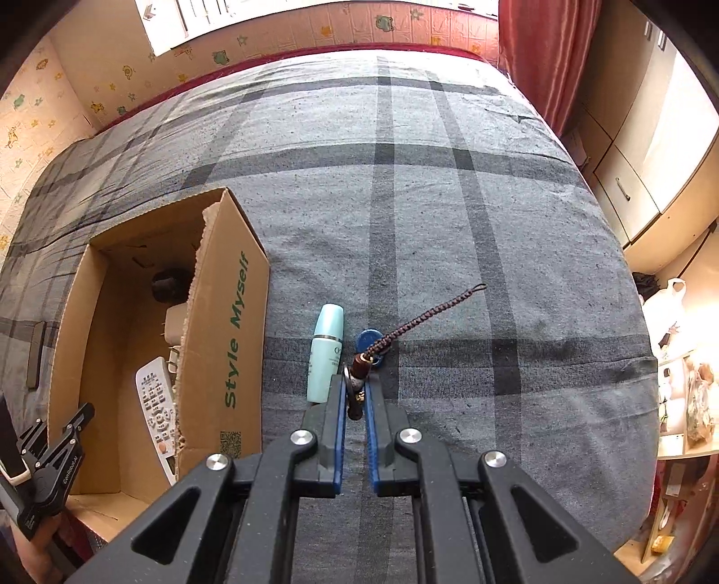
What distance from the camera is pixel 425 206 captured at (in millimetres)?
301

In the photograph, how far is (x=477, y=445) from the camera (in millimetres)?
200

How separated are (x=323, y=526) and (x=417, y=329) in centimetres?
19.6

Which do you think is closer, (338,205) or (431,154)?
(338,205)

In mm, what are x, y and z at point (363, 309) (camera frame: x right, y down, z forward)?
(8, -2, 257)

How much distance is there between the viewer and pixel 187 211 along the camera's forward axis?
0.20 m

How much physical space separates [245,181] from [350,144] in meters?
0.16

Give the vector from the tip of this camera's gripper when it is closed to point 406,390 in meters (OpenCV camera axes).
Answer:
(0.043, 0.030, 0.096)

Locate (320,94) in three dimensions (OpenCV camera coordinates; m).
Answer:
(-0.070, -0.451, 0.439)

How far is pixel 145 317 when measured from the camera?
275 millimetres

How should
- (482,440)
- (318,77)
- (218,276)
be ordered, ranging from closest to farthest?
(218,276)
(482,440)
(318,77)

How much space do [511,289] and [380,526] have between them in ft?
0.84

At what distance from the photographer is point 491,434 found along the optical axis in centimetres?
20.2

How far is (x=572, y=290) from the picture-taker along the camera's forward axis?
24.2 cm

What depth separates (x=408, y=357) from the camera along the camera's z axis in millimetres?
237

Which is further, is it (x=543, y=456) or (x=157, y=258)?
(x=157, y=258)

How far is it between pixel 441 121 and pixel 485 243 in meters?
0.27

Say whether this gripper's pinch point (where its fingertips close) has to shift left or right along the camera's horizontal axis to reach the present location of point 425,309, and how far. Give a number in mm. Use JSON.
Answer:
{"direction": "right", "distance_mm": 64}

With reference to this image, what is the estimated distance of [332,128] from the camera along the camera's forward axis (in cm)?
38.2

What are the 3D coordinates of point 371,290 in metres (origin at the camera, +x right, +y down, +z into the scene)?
(0.016, -0.020, 0.264)

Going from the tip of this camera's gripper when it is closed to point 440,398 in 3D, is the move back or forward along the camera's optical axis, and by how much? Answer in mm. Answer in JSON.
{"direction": "forward", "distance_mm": 90}

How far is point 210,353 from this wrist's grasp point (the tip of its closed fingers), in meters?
0.10

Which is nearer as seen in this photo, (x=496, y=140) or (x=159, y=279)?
(x=159, y=279)

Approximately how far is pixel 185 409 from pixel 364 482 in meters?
0.15

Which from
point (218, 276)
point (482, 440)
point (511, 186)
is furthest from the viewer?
point (511, 186)

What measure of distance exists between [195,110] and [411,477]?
2.697 ft

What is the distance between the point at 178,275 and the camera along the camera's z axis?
0.26 metres
